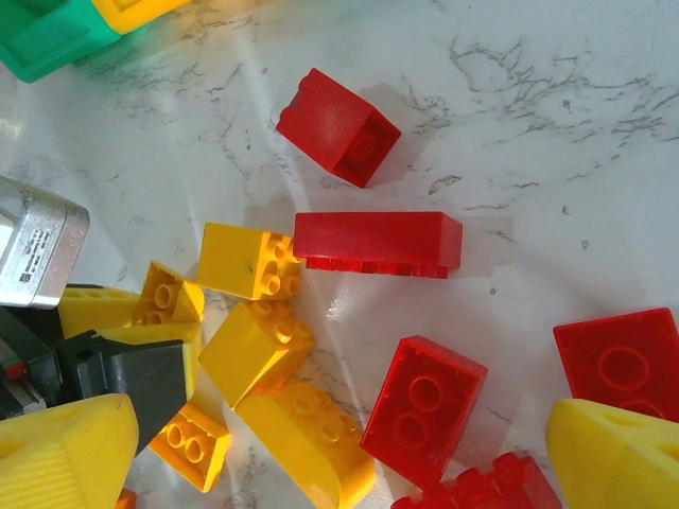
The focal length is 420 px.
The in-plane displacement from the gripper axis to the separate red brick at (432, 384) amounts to 0.034 m right and 0.037 m down.
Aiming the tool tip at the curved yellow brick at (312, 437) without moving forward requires 0.012 m left and 0.065 m down.
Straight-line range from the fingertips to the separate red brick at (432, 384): 0.073 m.
